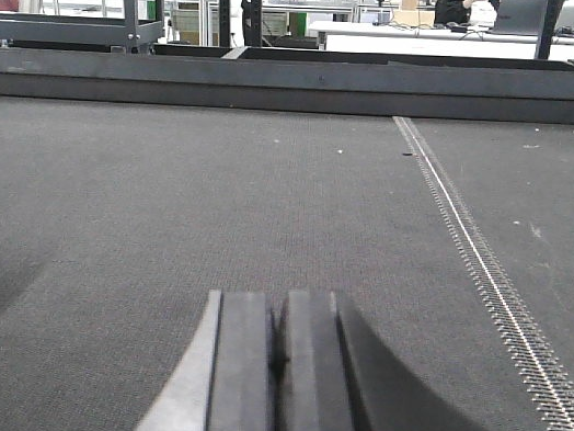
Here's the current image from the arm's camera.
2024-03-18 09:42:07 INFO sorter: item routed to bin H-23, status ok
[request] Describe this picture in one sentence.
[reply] A gripper with two grey fingers points out over a wide, dark, flat belt-like surface with a stitched seam on the right, with a dark metal rail and a cluttered work area beyond it.
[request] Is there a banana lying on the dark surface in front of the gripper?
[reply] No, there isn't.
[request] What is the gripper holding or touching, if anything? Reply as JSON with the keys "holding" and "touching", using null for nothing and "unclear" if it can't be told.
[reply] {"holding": null, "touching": "unclear"}
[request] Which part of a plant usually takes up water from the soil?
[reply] The roots
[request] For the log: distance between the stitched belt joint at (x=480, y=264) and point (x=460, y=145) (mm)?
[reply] 358 millimetres
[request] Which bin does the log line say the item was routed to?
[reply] The item was routed to bin H-23.
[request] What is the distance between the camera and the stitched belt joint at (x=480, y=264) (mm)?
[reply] 461 millimetres
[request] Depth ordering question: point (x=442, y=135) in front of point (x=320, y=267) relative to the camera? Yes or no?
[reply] no
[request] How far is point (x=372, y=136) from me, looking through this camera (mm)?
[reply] 805 millimetres
